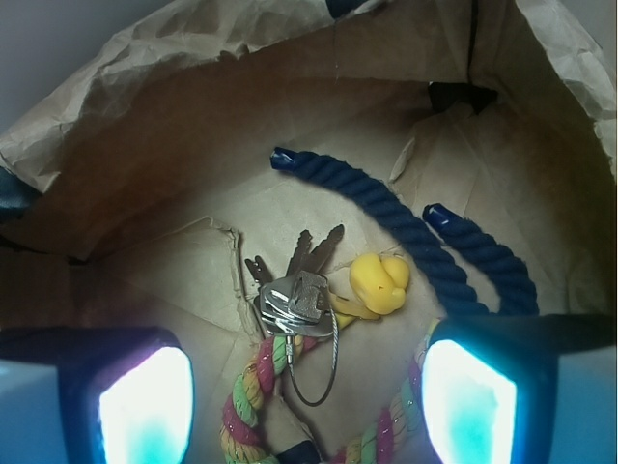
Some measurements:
Input: Can the camera see the duck right now? (yes/no)
Output: Yes.
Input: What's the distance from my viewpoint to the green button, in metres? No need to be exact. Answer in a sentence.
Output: I don't see any green button in this image.
Input: Please give distance of point column 256, row 139 from point column 212, row 282. Use metres. No need to be exact. Answer in a sentence.
Output: The distance from point column 256, row 139 to point column 212, row 282 is 0.09 metres.
